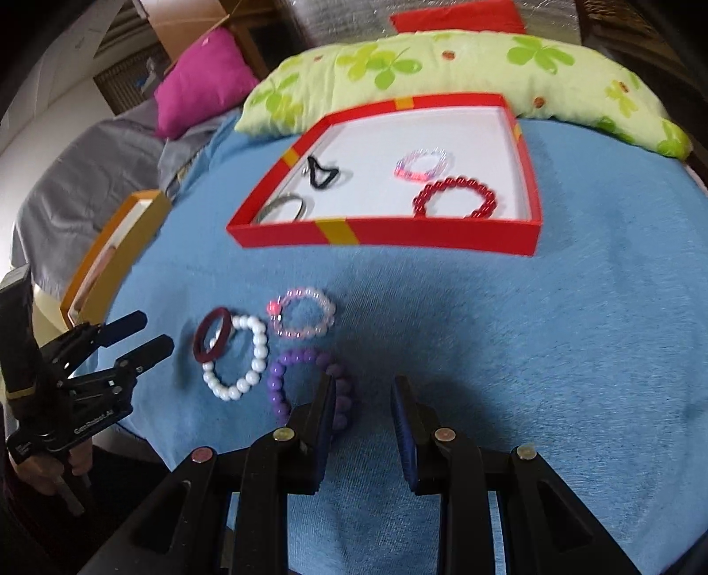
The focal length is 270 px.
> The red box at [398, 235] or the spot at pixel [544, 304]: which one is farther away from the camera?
The red box at [398, 235].
